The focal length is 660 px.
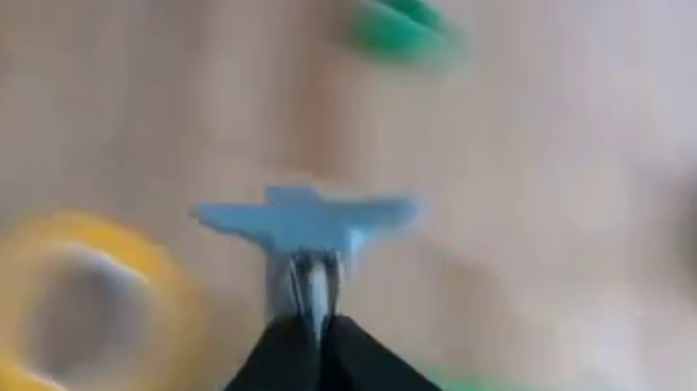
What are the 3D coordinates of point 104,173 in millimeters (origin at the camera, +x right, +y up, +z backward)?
(-84, 8, -219)

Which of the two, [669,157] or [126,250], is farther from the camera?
[669,157]

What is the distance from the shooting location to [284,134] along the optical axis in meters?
0.259

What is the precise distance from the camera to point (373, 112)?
28.5 centimetres

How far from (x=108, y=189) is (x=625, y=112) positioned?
0.275 meters

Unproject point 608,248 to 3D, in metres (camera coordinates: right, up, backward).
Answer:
(0.125, -0.026, -0.339)

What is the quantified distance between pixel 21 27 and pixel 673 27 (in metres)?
0.357

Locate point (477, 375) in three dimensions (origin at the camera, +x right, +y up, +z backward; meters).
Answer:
(0.053, -0.076, -0.281)

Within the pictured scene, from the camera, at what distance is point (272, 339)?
9.3 cm

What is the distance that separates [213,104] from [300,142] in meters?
0.038

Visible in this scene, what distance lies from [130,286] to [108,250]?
0.048 ft

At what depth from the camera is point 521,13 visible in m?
0.346

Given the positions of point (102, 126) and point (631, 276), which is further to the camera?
point (631, 276)

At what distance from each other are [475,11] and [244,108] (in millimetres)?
137

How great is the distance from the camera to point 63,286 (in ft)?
0.666

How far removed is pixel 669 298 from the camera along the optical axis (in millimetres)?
354

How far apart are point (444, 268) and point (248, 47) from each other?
12.3 cm

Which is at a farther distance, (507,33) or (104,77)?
(507,33)

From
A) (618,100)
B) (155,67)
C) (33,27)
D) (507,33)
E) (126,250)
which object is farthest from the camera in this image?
(618,100)

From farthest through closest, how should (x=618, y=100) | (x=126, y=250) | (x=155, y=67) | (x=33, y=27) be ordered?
(x=618, y=100), (x=155, y=67), (x=33, y=27), (x=126, y=250)

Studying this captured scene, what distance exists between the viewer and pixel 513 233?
31.0cm

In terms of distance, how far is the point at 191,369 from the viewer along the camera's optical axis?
8.62 inches

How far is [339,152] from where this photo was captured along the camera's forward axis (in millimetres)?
271
